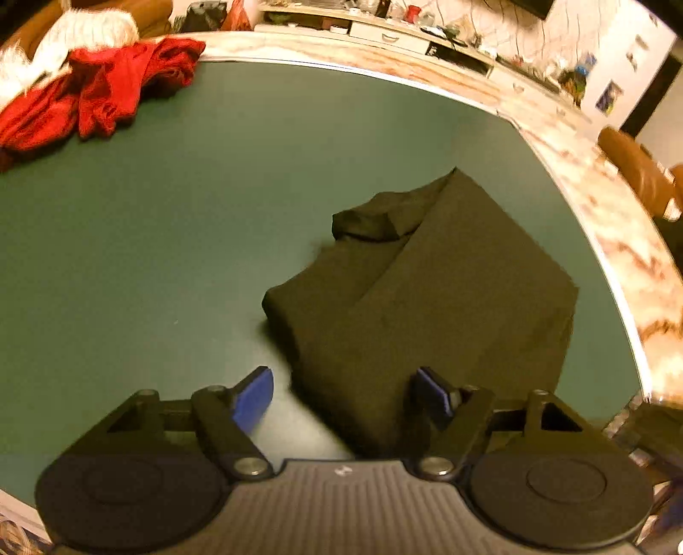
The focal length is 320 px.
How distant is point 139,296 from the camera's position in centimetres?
17.1

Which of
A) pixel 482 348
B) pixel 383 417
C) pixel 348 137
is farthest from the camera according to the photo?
pixel 348 137

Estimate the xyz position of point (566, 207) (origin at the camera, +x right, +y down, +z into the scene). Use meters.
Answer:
(0.317, -0.122, 0.357)

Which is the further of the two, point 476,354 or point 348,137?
point 348,137

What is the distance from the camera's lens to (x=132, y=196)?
0.688ft

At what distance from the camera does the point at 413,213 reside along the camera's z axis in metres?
0.204

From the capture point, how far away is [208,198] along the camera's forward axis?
225 mm

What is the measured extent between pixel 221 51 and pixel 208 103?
0.970 feet

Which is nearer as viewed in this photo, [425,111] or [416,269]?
[416,269]

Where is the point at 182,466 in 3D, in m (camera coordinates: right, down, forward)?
(-0.035, 0.037, 0.054)

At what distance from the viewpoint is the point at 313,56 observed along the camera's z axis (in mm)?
480

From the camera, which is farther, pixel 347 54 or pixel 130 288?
pixel 347 54

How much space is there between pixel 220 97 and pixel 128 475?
0.406 metres

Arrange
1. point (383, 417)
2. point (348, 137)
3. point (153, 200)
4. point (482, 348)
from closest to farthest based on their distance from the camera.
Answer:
point (383, 417) < point (482, 348) < point (153, 200) < point (348, 137)

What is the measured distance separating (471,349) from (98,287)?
0.242m

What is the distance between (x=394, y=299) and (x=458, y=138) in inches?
12.65

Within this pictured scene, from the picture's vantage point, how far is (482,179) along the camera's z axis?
328mm

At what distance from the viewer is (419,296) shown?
178 mm

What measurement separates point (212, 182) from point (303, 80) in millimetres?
268

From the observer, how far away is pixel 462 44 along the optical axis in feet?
5.151

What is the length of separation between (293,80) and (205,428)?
0.460m

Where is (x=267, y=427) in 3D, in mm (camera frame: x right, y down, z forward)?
(-41, 71, 152)

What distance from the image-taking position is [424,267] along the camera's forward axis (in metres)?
0.187
